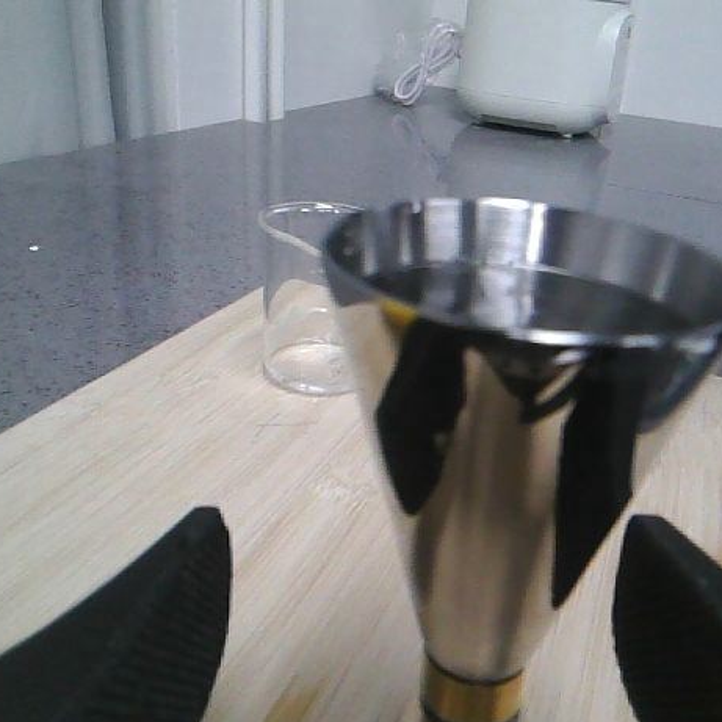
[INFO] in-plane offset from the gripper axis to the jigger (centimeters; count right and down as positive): 1, -5
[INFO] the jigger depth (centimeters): 7
